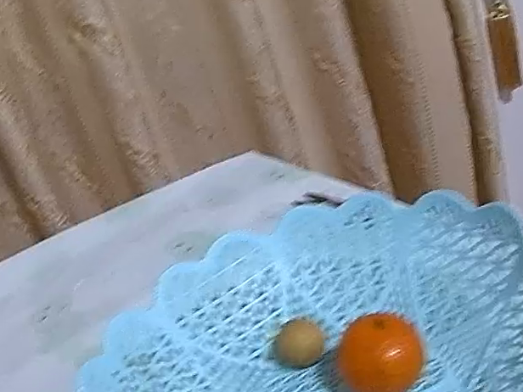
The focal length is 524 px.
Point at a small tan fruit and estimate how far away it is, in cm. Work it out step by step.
Location: (302, 343)
Edges: (279, 364), (318, 325)
Size in the image = sqrt((318 - 279)^2 + (364 - 325)^2) = 55 px
Real size ≈ 2.7 cm
Depth = focal length * real size / size in the image = 524 * 2.7 / 55 = 25.7 cm
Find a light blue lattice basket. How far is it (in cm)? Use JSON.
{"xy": [497, 259], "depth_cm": 23.2}
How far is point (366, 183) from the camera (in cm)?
92.0
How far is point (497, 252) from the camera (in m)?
0.23
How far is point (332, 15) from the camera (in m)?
0.77
